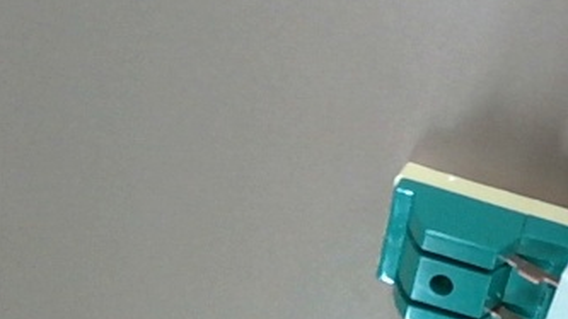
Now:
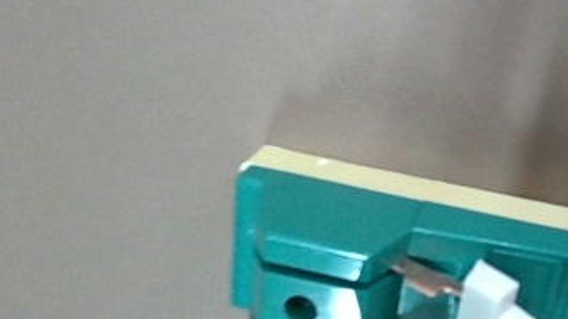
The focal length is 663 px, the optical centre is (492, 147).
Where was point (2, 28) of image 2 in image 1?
[225, 60]
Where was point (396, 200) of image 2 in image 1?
[508, 212]
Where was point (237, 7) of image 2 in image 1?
[402, 62]
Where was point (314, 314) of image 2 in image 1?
[451, 289]
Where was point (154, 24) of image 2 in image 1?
[339, 68]
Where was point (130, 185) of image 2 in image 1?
[301, 182]
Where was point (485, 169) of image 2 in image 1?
out of view
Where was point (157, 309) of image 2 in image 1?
[305, 277]
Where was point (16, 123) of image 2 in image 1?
[222, 129]
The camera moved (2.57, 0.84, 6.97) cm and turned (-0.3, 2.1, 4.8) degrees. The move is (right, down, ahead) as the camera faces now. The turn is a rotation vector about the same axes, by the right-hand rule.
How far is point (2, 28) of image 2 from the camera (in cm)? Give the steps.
Match in image 1: (225, 60)
Lens distortion: too large to triangulate
Depth ≈ 19.8 cm
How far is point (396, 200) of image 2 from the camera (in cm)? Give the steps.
Match in image 1: (508, 212)
Lens distortion: small
Without the rotation = (508, 212) rotated by (0.3, -2.1, -4.8) degrees = (489, 208)
Parallax in x = 489 - 396 = 93 px
Pixels from centre = 489 - 492 = -3 px
Depth = (focal length · move right - pixels from centre · move ahead) / parallax = (663 · 2.57 - (-3) · 6.97) / 93 = (1703.91 - (-20.91)) / 93 = 1724.82 / 93 = 18.5 cm
